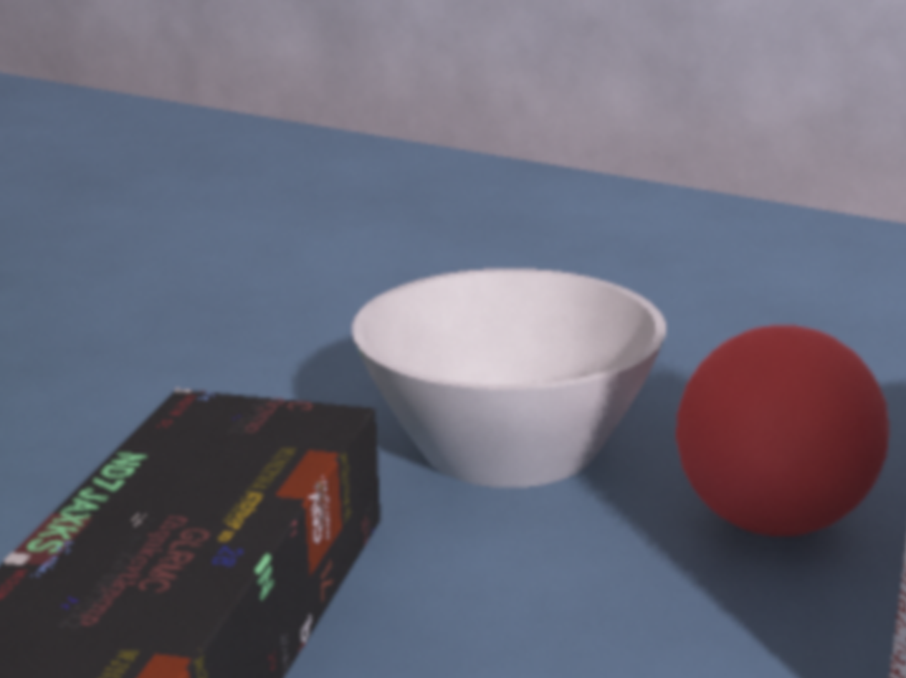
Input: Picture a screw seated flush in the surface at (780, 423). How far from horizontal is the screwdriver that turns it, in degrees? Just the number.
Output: 29
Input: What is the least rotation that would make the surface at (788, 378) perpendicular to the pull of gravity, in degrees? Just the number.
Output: 36
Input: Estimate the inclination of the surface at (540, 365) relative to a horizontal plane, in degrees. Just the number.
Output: 61
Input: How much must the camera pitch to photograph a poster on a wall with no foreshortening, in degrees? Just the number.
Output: 23
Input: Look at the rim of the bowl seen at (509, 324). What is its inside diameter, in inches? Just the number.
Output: 3
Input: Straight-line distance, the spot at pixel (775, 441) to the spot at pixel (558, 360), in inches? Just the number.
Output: 5
